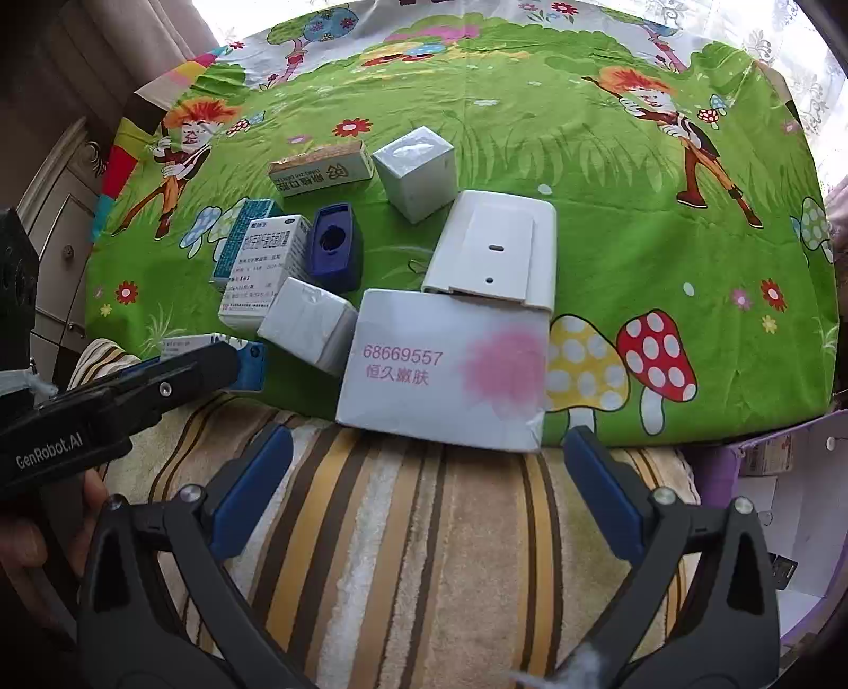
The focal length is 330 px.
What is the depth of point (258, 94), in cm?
35.0
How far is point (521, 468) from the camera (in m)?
0.132
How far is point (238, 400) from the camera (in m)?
0.160
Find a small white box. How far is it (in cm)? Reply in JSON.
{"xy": [307, 321], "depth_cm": 14.3}
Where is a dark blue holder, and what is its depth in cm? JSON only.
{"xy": [334, 238], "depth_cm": 18.8}
